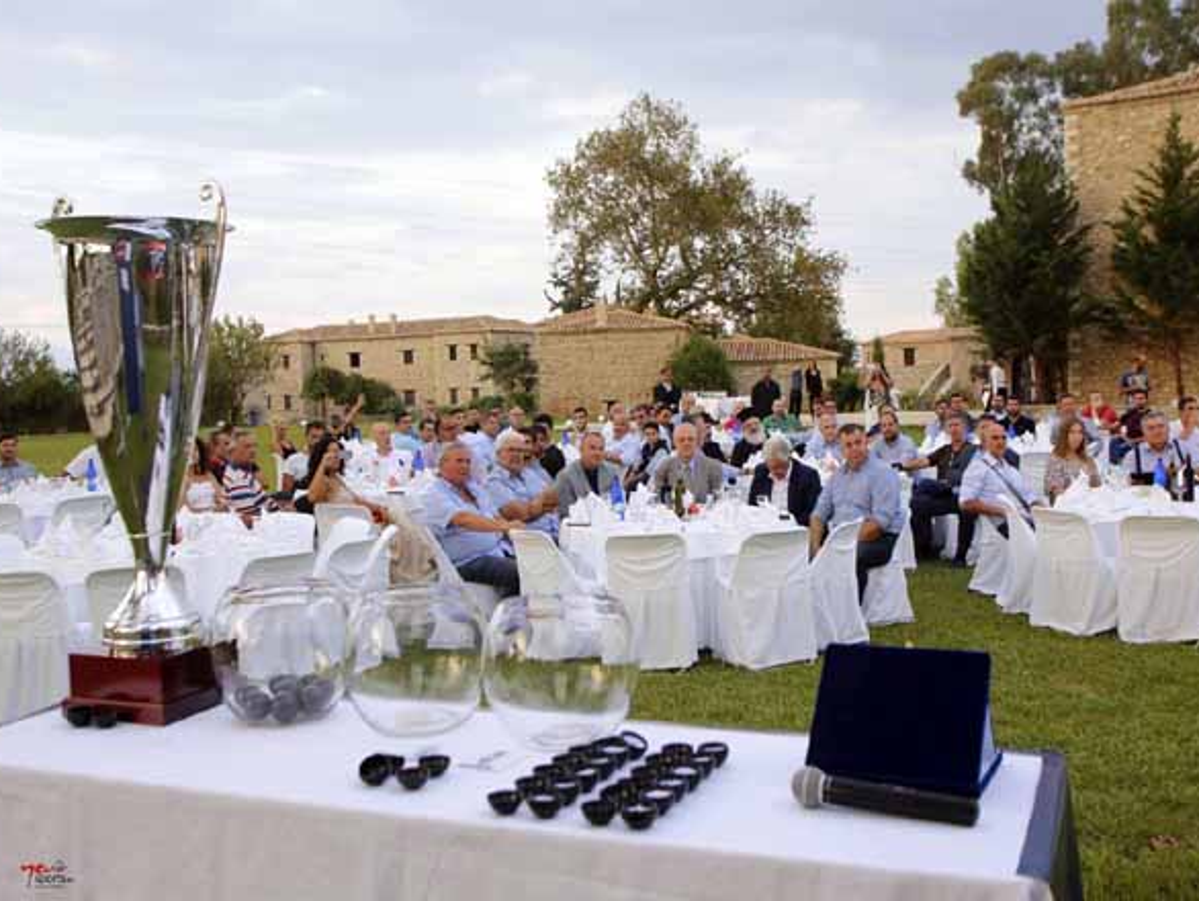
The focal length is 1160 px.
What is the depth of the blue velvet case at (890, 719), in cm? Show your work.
Edges: (805, 753), (1000, 754)
Actual size ~ 33.3 cm
Size in pixels = sqrt((1000 - 805)**2 + (754 - 753)**2) = 195 px
Distance from the camera = focal length * actual size / size in pixels = 1160 * 33.3 / 195 = 198.1 cm
